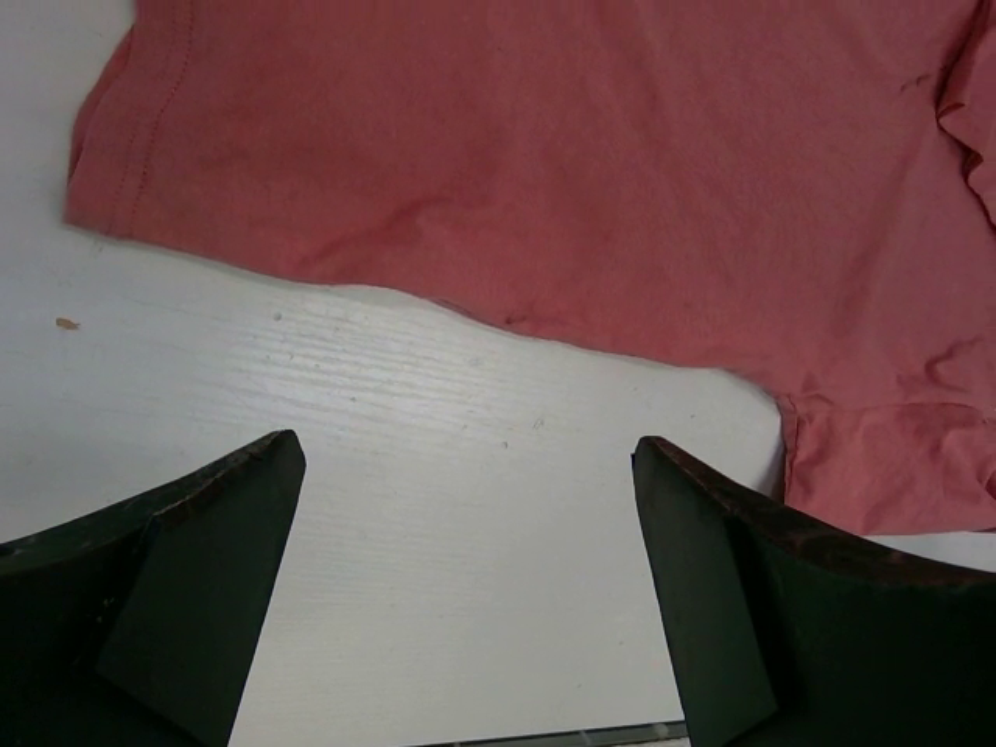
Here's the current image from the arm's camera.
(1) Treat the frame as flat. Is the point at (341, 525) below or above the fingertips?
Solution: below
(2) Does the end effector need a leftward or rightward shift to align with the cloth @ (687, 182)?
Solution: right
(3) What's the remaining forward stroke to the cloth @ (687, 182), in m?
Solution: 0.174
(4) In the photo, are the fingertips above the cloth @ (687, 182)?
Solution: no
